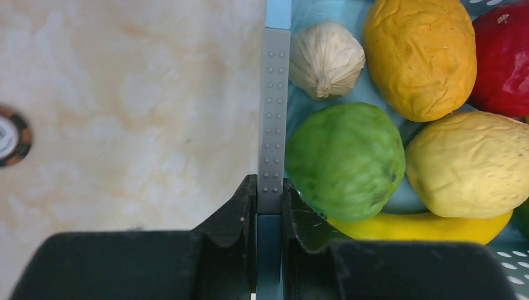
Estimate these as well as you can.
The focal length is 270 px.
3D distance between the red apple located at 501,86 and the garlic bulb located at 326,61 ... 11.0 cm
